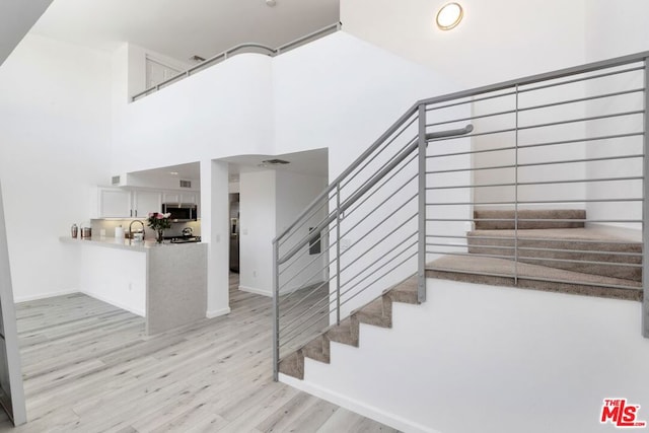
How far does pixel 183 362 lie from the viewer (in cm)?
321

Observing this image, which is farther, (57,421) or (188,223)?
(188,223)

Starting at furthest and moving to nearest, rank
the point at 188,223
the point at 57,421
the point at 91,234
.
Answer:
the point at 188,223, the point at 91,234, the point at 57,421

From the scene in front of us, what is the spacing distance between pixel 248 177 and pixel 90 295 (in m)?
3.61

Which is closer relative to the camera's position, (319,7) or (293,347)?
(293,347)

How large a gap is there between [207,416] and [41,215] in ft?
18.0

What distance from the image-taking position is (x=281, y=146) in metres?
4.12

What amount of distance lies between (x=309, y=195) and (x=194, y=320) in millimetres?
3161

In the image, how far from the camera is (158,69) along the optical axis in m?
6.75

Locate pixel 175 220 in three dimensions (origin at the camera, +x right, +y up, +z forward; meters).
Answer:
(-3.33, -0.09, 6.97)

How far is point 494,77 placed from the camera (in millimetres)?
3512

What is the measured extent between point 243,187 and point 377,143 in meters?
4.43

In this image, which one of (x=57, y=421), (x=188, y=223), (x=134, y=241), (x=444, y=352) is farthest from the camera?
(x=188, y=223)

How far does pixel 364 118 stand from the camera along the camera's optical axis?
3436mm

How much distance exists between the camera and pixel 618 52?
2439mm

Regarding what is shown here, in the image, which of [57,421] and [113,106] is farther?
[113,106]

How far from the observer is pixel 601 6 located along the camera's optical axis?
107 inches

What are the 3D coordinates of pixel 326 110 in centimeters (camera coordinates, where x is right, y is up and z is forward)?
(2, 127, 371)

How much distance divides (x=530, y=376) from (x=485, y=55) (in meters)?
3.35

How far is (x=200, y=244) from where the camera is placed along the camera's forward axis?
14.8 feet

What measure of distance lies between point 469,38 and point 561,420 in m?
3.74

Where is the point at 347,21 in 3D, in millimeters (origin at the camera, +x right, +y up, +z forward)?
(326, 2782, 4445)

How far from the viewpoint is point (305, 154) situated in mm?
4164
